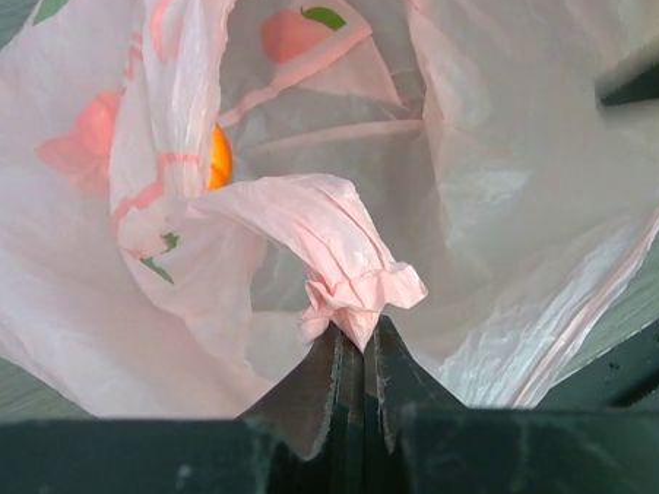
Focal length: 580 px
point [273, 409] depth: 8.4 cm.
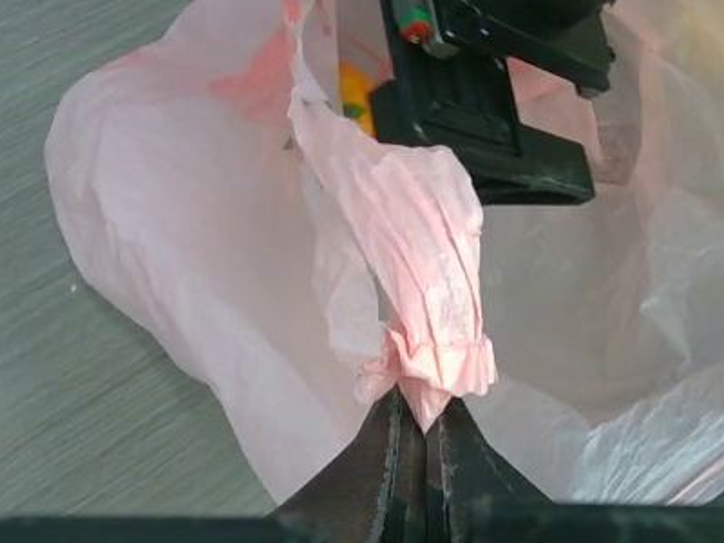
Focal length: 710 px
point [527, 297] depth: 38.8 cm.
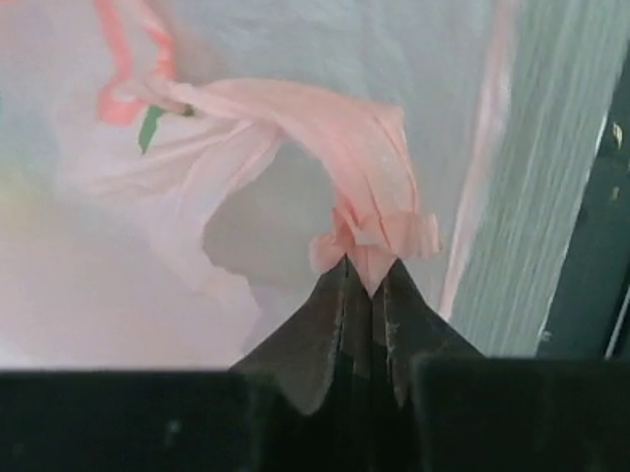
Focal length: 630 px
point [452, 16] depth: 28.5 cm.
